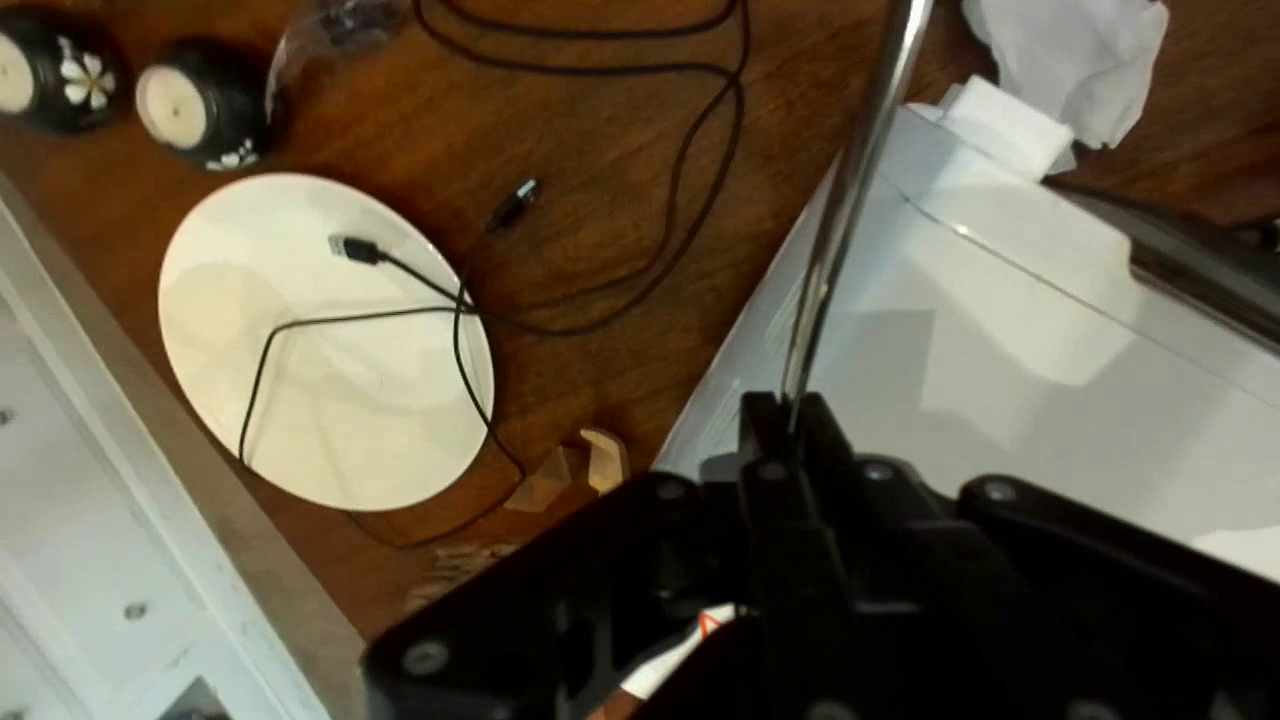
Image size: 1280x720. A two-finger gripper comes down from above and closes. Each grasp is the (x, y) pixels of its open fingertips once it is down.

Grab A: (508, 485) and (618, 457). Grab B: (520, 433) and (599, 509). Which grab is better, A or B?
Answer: B

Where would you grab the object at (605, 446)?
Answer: [[537, 440], [589, 497]]

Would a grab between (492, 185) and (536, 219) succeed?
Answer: Yes

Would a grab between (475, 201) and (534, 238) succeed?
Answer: Yes

